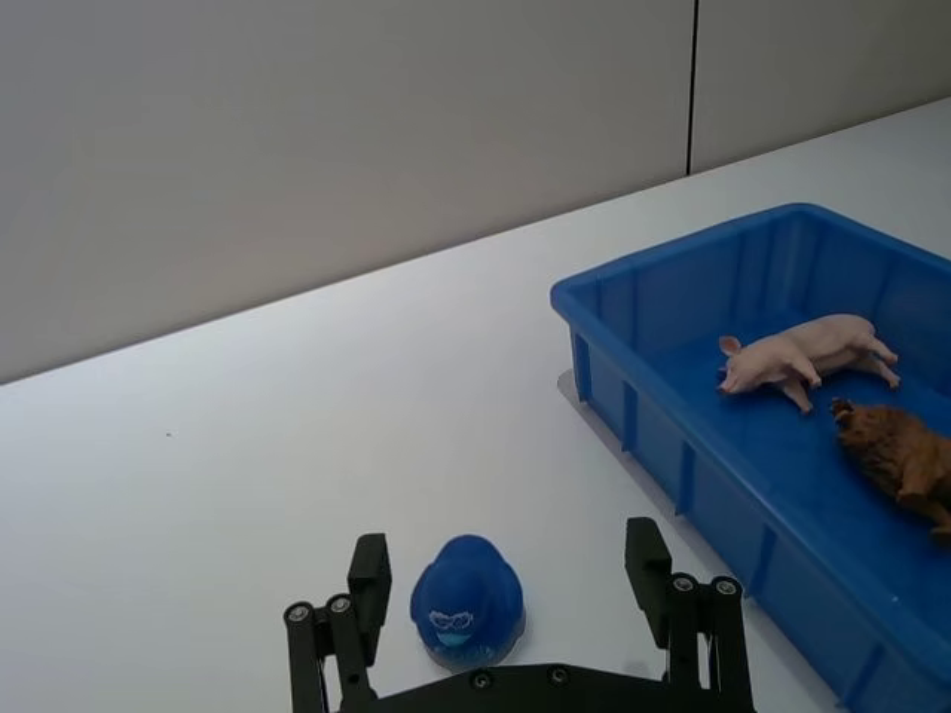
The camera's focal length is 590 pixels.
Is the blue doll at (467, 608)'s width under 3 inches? Yes
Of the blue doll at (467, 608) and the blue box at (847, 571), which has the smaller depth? blue box
